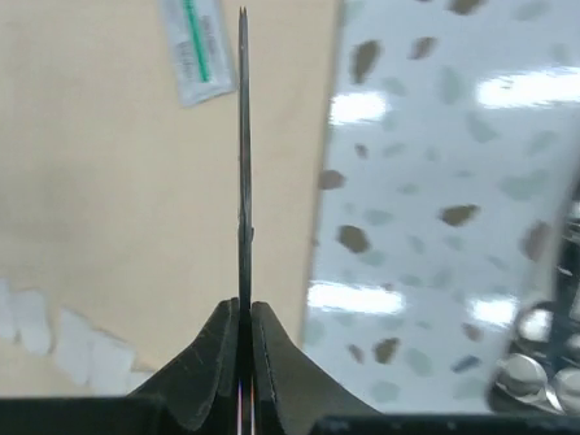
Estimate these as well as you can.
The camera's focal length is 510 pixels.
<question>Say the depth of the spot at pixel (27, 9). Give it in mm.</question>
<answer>421 mm</answer>
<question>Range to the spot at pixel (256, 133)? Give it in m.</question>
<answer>0.333 m</answer>
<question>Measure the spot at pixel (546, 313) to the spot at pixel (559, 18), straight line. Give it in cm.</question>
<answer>14.1 cm</answer>
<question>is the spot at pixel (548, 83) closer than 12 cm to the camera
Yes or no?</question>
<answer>no</answer>
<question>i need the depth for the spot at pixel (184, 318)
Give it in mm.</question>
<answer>382 mm</answer>
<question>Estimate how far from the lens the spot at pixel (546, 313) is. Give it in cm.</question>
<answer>26.6 cm</answer>
